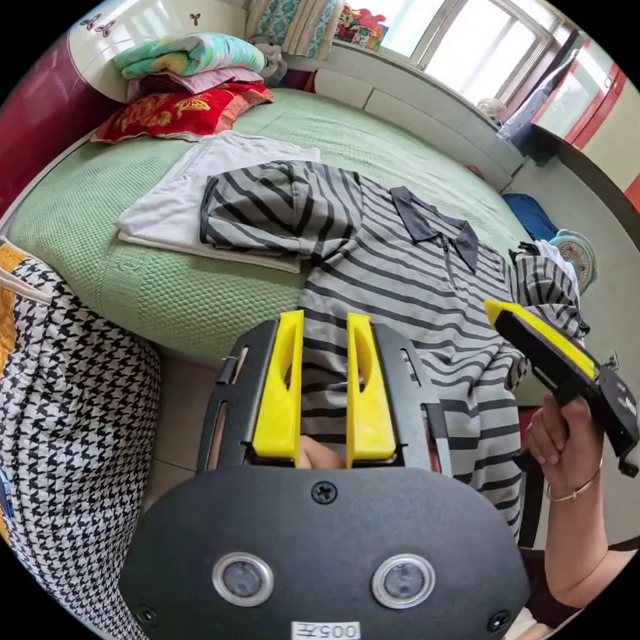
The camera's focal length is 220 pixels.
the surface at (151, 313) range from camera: 24.3 cm
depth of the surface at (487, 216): 71.2 cm
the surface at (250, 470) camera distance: 5.0 cm
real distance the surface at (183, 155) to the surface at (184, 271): 33.3 cm
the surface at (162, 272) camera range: 24.8 cm
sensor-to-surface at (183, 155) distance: 34.7 cm
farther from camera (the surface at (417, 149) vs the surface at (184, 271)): The surface at (417, 149)
